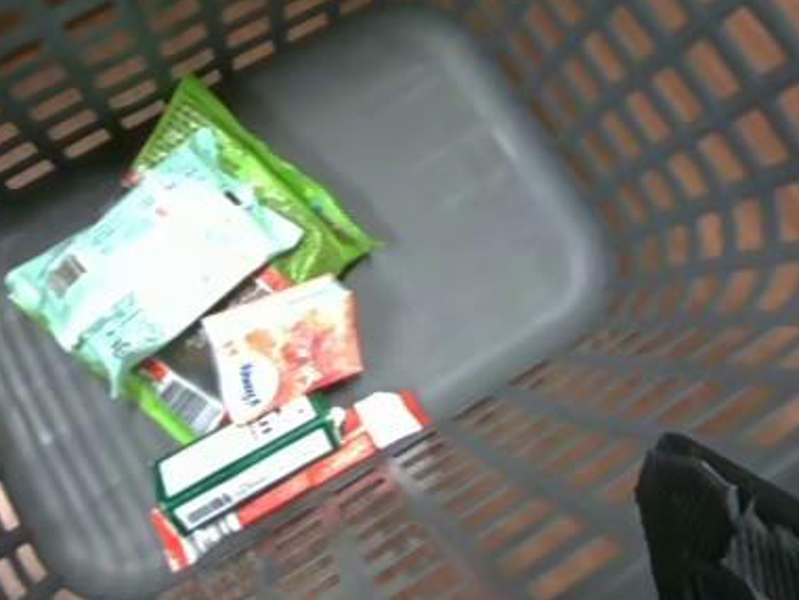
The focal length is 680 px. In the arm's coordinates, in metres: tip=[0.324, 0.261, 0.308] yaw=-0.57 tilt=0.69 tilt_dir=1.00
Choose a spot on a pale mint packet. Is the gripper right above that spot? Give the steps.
Pale mint packet: at (126, 282)
Going straight down, the gripper lands at: (301, 417)
Offset right in the picture: about -0.088 m
Offset up in the picture: about 0.065 m
Picture right, in the arm's axes = (cos(yaw), sin(yaw)) = (cos(-0.57), sin(-0.57)) = (0.842, -0.540)
Picture up, in the arm's axes = (-sin(yaw), cos(yaw)) = (0.540, 0.842)
Move = offset right * picture right + offset up * picture up = -0.088 * (0.842, -0.540) + 0.065 * (0.540, 0.842) = (-0.039, 0.102) m
New position = tip + move = (0.324, 0.261) + (-0.039, 0.102) = (0.285, 0.363) m
Distance to move = sqrt((-0.039)^2 + 0.102^2) = 0.109 m
Lined up (within 0.02 m)? 0.109 >= 0.02, so no
